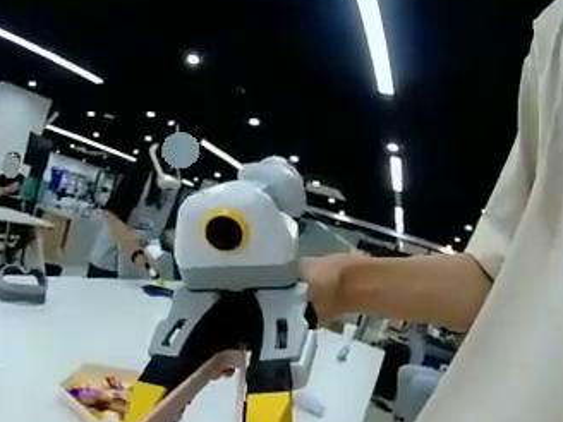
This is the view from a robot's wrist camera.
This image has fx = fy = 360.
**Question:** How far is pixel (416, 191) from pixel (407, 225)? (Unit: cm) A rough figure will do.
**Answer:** Looks like 69 centimeters.

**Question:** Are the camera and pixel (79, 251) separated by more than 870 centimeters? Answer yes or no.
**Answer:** no

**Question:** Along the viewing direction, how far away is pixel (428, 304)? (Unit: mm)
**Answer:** Pixel (428, 304) sits about 332 millimeters away.

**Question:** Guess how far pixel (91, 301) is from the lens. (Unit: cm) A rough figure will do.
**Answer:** It's 106 centimeters away.

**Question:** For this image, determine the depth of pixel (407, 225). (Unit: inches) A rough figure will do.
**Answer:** Around 242 inches.

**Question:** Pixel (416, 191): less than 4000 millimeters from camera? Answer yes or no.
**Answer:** no

